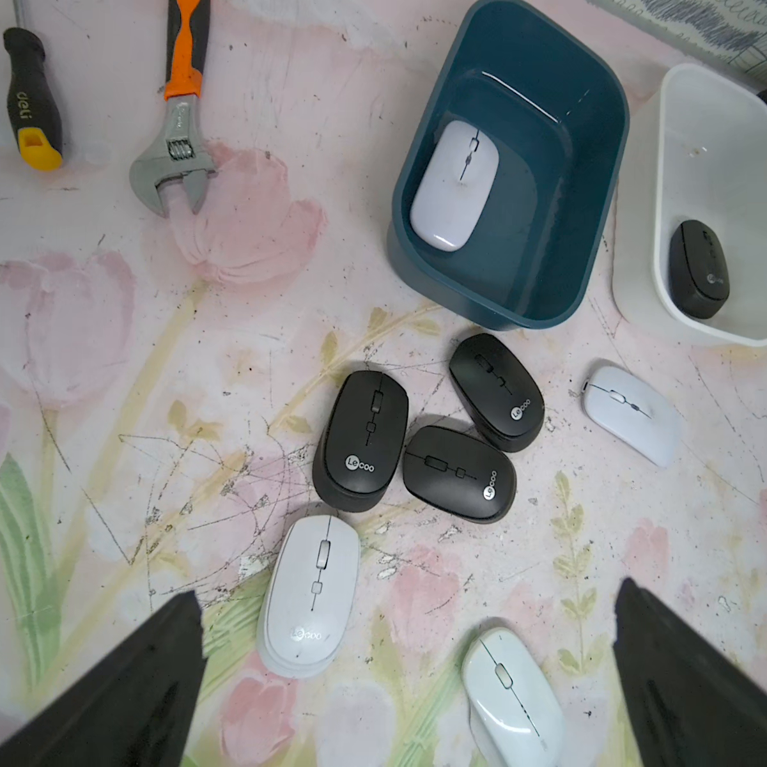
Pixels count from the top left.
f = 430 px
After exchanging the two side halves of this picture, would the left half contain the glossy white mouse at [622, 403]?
Yes.

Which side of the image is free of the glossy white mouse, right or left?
Left.

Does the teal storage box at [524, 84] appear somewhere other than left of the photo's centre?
Yes.

